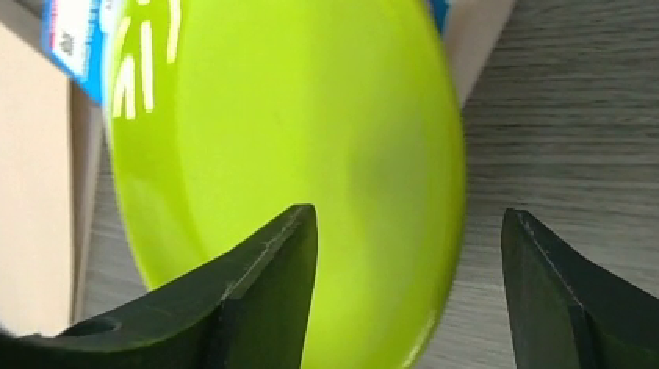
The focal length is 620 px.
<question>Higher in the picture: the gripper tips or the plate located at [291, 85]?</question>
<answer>the plate located at [291, 85]</answer>
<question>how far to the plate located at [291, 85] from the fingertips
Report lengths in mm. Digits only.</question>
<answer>55</answer>
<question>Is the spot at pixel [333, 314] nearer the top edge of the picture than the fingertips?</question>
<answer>no</answer>
